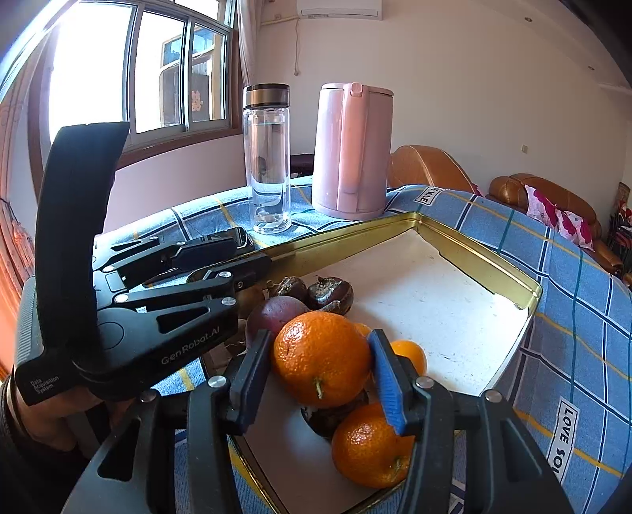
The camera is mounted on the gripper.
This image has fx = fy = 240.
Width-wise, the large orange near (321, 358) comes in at 38 millimetres.
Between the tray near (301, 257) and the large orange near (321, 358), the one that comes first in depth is the large orange.
